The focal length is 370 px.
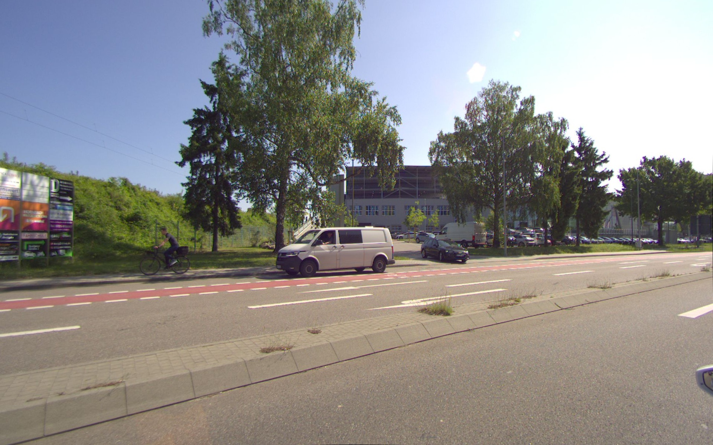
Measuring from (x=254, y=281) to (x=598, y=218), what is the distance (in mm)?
41764

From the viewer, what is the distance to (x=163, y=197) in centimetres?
4227

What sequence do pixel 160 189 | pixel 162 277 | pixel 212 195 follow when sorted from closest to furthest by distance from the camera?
pixel 162 277 < pixel 212 195 < pixel 160 189

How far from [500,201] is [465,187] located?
16.1 feet

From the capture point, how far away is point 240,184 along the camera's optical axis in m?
22.8

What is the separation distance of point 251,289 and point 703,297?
10.8 metres

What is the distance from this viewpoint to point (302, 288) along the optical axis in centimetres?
996

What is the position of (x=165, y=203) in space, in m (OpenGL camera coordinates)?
(-20.38, 2.17, -38.50)

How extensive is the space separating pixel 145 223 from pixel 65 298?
2371 centimetres

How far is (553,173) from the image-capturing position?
116ft

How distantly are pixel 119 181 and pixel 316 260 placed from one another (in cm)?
2802

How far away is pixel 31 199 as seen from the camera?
15.2 metres

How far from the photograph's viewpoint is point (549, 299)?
7.11 metres

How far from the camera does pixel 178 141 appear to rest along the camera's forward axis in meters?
23.9

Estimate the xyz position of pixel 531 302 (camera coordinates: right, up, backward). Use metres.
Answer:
(3.18, -1.38, -6.77)

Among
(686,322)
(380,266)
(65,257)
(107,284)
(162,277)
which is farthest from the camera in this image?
(65,257)

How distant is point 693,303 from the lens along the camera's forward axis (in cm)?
753

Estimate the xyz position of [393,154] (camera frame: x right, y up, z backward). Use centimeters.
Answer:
(177, 351, -1895)

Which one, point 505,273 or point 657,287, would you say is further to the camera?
point 505,273

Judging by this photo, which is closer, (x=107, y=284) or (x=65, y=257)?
(x=107, y=284)

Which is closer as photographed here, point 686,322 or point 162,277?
point 686,322

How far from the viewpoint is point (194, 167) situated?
83.2ft

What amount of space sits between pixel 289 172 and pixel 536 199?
2121 centimetres
